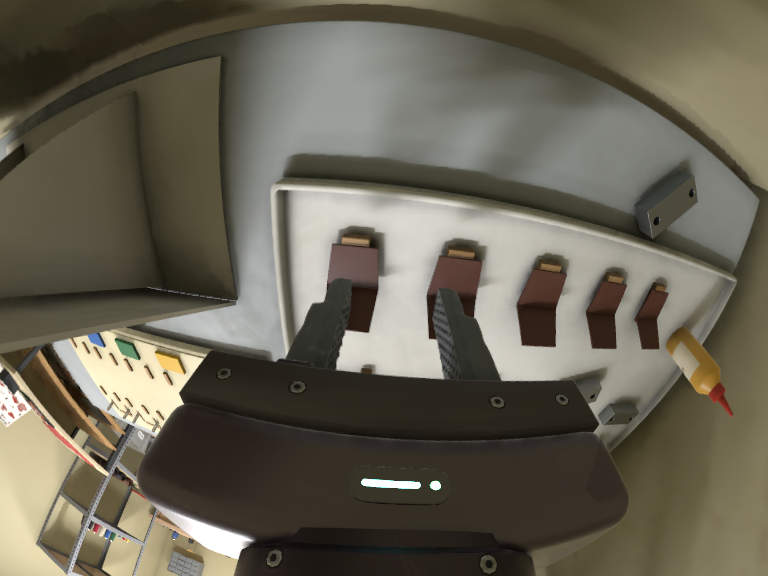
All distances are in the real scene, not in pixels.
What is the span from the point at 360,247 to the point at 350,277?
24mm

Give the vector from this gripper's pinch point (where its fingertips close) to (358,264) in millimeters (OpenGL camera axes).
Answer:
(-22, 22, -32)

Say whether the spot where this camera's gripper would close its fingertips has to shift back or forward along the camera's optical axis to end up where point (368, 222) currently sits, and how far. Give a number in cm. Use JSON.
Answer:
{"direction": "forward", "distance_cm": 2.6}

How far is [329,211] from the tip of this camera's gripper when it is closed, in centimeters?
7.2

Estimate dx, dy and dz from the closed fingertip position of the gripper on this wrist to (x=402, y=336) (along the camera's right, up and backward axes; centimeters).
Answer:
(1.0, -3.3, -7.5)

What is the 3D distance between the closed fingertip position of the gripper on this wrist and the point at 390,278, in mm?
49

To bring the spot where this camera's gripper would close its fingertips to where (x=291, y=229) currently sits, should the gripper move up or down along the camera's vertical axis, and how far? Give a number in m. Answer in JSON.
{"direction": "up", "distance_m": 0.046}

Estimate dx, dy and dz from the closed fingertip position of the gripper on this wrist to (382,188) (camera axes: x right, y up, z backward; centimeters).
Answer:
(-0.6, 6.4, -0.3)

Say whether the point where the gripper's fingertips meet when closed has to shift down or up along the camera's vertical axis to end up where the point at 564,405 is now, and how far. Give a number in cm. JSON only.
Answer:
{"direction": "down", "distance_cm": 2.6}

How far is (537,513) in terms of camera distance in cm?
4.0

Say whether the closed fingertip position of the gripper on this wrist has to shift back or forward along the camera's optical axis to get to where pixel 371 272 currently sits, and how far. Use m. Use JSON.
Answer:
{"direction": "forward", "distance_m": 0.035}

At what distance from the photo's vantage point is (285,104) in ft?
0.505

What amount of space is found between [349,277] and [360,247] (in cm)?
2.4

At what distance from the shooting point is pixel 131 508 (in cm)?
173.3

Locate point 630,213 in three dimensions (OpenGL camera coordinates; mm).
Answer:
(195, 59, -175)

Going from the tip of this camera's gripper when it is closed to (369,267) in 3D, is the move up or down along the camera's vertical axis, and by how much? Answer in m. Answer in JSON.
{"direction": "up", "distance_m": 0.020}

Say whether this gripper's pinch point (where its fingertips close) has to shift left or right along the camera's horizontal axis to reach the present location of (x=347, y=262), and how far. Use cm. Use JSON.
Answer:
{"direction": "left", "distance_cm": 2.9}

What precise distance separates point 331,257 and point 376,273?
32 mm

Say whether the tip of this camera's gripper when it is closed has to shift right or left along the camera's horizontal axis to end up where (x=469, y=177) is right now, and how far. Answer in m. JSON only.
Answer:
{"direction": "right", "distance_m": 0.049}

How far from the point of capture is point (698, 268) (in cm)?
18.6
